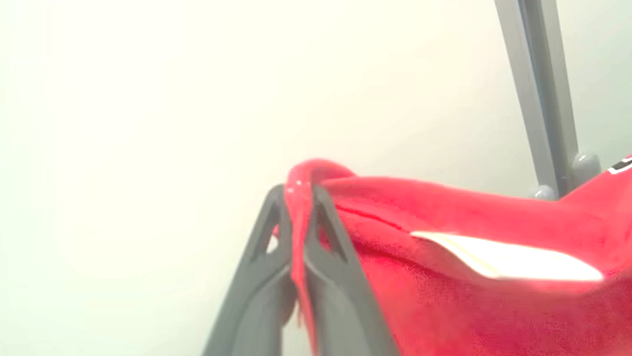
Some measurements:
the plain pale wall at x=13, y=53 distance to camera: 0.26 m.
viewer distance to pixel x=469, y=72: 0.41 m.
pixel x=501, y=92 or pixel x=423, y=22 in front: Pixel x=423, y=22.
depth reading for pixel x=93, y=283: 0.33 m.
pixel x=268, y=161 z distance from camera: 0.36 m.
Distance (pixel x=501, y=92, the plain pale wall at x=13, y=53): 0.43 m.
